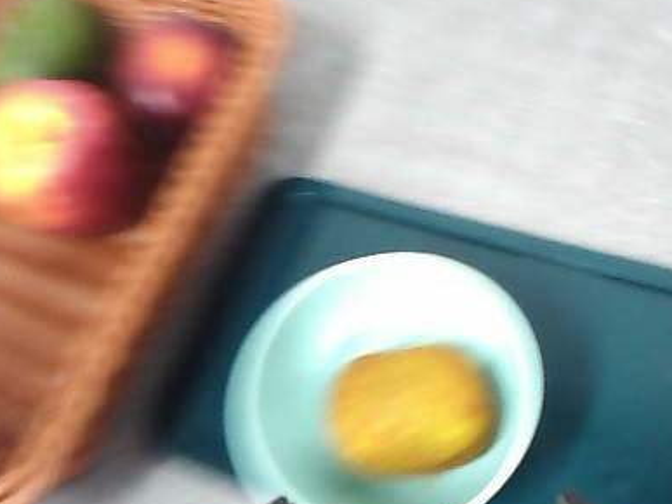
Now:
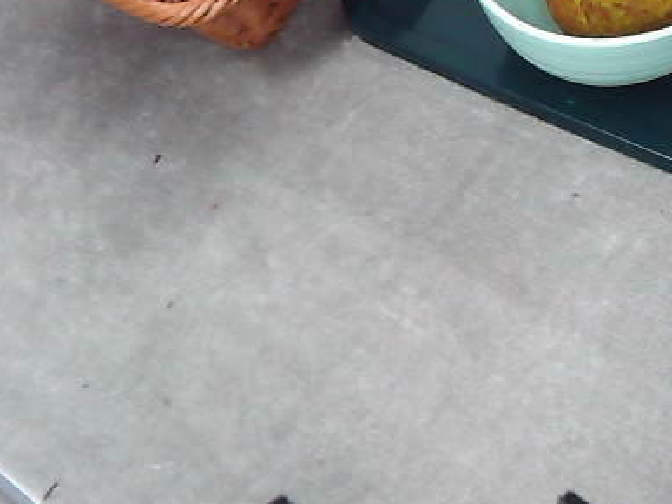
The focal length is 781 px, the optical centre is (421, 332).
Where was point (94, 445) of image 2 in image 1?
out of view
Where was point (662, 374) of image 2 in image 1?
out of view
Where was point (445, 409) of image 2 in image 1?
out of view
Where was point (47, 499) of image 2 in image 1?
out of view
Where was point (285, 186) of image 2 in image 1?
out of view
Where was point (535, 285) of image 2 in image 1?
out of view
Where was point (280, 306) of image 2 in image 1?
out of view
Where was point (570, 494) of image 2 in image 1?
on the gripper
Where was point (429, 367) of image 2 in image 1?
out of view
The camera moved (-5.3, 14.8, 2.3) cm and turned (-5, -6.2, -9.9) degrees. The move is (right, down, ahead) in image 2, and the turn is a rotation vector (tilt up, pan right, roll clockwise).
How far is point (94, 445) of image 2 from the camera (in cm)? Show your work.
Match in image 1: out of view, so can't triangulate
Depth ≈ 33.0 cm
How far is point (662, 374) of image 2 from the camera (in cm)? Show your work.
Match in image 1: out of view, so can't triangulate
Depth ≈ 28.7 cm
